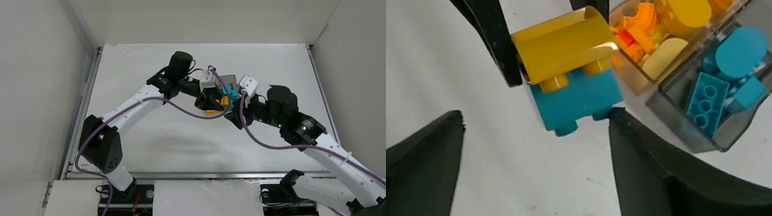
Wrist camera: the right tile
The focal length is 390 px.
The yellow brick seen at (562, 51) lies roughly 1.3 inches from the fingertips.
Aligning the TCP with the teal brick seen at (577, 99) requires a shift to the right.
